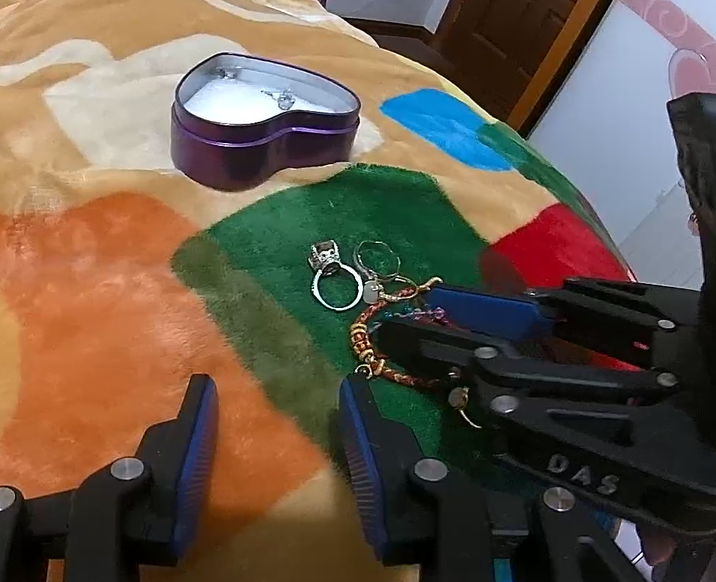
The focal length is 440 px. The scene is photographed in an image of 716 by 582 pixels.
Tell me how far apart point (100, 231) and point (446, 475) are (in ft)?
0.504

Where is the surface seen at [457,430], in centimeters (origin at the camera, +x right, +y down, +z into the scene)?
(3.9, 5.2, 15.5)

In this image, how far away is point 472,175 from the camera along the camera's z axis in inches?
10.40

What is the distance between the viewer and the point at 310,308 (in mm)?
171

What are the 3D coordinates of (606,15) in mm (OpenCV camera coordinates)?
(715, -713, 858)

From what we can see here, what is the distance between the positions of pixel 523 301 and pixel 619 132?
1.114m

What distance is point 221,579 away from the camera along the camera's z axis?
0.292 feet

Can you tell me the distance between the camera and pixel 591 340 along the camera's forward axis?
15.9 cm

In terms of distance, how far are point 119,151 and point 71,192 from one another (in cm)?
4.8

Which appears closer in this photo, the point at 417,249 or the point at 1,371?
the point at 1,371

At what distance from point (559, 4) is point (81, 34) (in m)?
1.910

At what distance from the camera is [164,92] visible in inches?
9.14

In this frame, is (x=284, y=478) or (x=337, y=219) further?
(x=337, y=219)

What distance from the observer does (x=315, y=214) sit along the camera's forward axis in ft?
0.665

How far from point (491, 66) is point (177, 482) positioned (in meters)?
2.168

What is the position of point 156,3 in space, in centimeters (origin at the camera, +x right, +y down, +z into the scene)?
(-14.9, -22.9, 26.2)

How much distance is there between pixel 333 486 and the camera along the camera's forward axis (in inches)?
4.81

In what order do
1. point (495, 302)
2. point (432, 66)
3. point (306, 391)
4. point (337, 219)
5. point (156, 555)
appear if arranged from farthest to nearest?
point (432, 66), point (337, 219), point (495, 302), point (306, 391), point (156, 555)

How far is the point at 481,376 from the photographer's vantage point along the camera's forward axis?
0.409 feet

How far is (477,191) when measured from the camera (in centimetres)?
24.0

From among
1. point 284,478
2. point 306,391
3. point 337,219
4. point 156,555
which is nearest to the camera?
point 156,555

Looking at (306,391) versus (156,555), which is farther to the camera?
(306,391)

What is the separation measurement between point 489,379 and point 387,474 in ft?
0.167
